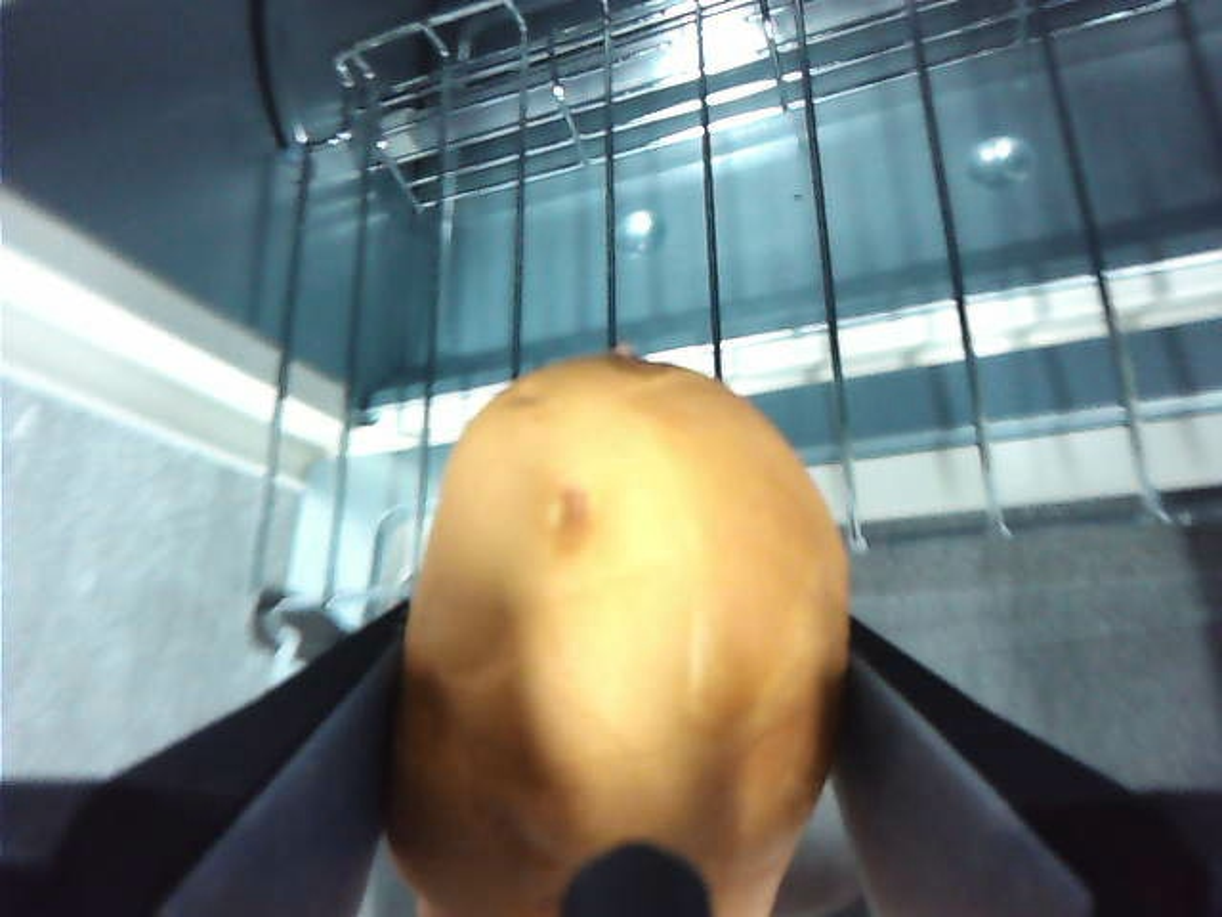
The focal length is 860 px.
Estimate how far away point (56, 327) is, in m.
0.167
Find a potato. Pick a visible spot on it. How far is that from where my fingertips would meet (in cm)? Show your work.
Where the fingertips would meet: at (625, 621), depth ≈ 13.4 cm
Potato: at (625, 650), depth ≈ 9.0 cm
Ahead = object depth - fingertip depth = 9.0 - 13.4 = -4.4 cm
Right of the fingertips ≈ 0.0 cm
Down from the fingertips ≈ -0.6 cm
Distance = sqrt(ahead^2 + right^2 + down^2) = sqrt((-4.4)^2 + 0.0^2 + (-0.6)^2) = 4.4 cm
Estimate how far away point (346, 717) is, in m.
0.098
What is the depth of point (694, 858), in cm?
9.0
